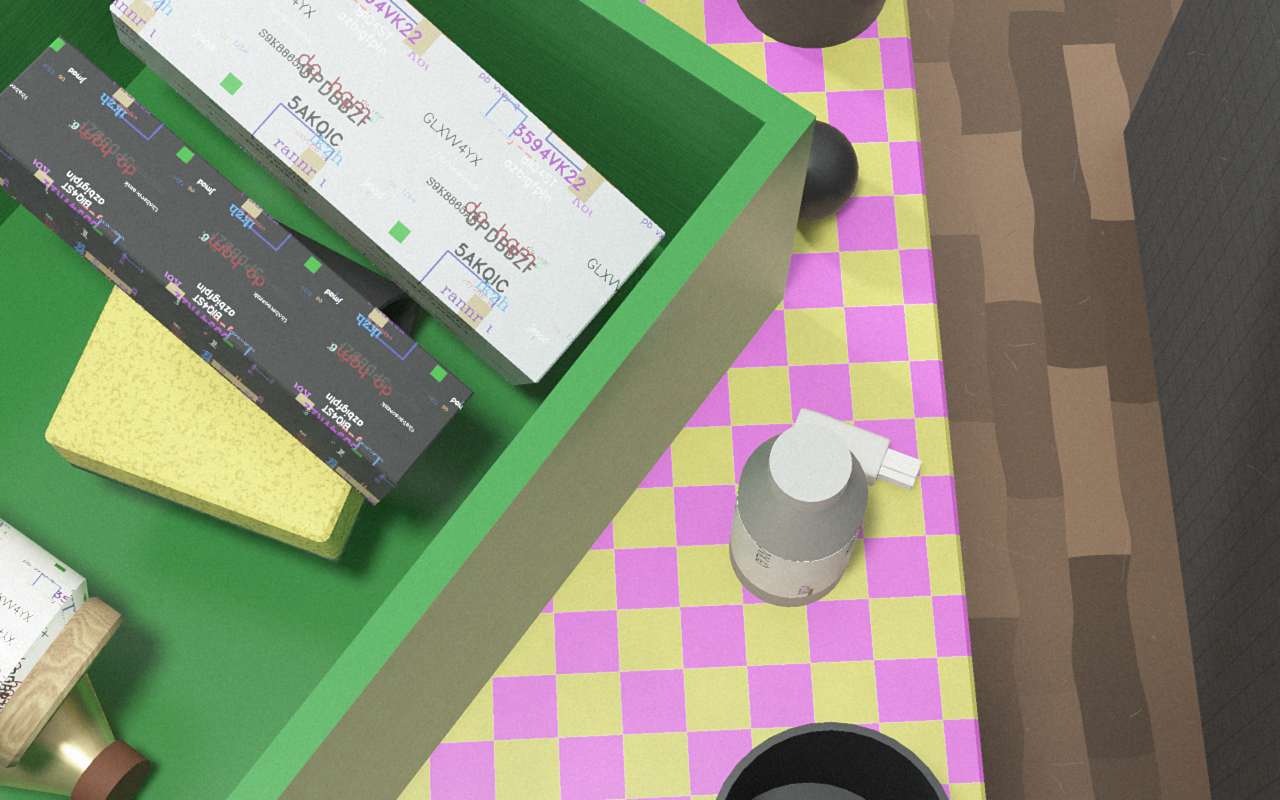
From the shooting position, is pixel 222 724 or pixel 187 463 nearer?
pixel 187 463

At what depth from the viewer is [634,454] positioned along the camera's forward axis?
3.016 ft

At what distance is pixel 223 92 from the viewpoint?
2.771ft

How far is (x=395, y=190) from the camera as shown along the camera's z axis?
855 millimetres

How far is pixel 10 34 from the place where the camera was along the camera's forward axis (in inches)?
36.02

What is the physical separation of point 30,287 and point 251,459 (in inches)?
7.50

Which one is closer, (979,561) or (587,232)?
(587,232)

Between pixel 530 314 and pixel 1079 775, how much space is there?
863 millimetres

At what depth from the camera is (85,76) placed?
2.679 ft

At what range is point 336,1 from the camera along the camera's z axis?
85.2cm

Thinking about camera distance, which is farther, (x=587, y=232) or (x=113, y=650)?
(x=113, y=650)

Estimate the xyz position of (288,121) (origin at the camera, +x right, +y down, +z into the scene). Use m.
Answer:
(-0.127, -0.101, 0.849)

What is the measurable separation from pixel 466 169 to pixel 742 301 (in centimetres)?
13.0

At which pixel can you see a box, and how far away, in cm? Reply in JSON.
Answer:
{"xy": [220, 272], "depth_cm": 81.5}

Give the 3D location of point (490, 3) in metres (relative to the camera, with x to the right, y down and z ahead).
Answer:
(-0.058, -0.153, 0.905)

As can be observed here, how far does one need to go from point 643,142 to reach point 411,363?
150 mm

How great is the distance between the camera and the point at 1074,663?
1.629 meters

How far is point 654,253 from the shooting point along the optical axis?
999 mm
